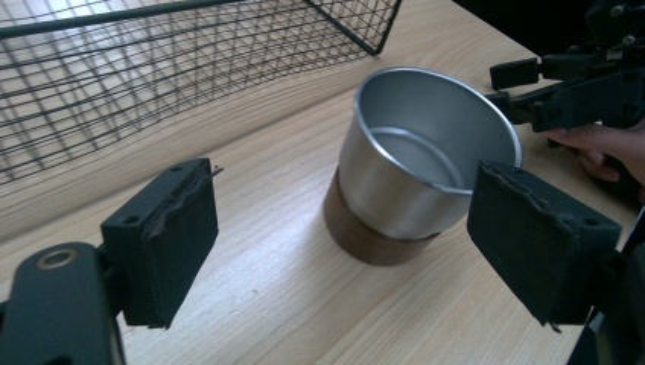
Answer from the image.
Judging by eye, the cup at [414, 161] is 20.3 cm from the camera.
Seen from the camera, point [364, 105] lies at a depth of 16.5 cm.
Looking through the camera, point [268, 126] is about 23.8 cm away.
The distance between the lens and point [510, 209] is 8.4 cm.
